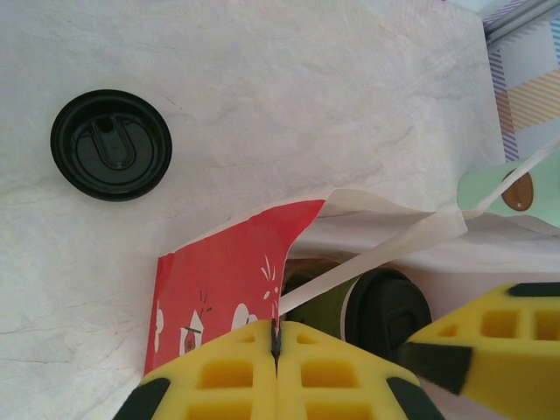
To swap the loose black lid located at 111,144 and the takeout coffee located at 385,307, which way should someone at the camera slide the takeout coffee located at 385,307, left or right?
left
If a tag for the gripper must sit beside it facing away from the loose black lid located at 111,144, should it go on the gripper's right or left side?
right
In pixel coordinates where y counts downward from the top row, which of the takeout coffee located at 385,307 or the loose black lid located at 111,144 has the larger y value?
the takeout coffee
